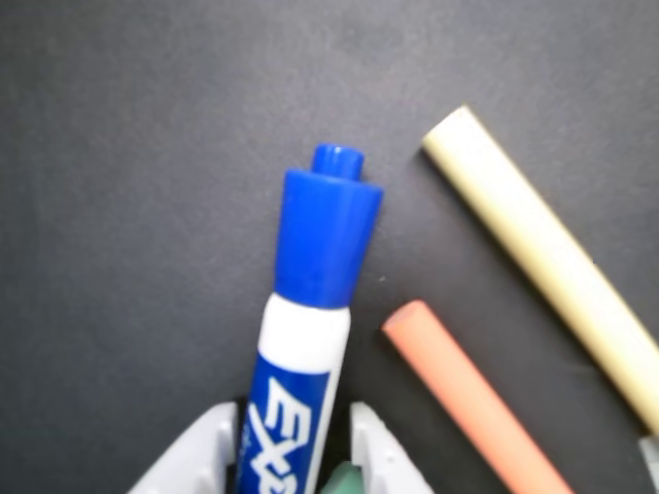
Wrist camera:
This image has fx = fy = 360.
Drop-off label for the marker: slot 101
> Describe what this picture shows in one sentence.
A gripper is at a blue and white Expo marker on a dark surface, with a pale yellow stick and an orange stick lying to its right.
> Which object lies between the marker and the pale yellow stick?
the orange stick
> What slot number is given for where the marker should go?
The marker should go in slot 101.
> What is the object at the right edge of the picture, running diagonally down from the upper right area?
a pale yellow stick
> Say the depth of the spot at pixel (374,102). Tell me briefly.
Approximately 0.072 m.
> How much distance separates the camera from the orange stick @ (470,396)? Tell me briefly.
0.073 m from the camera.
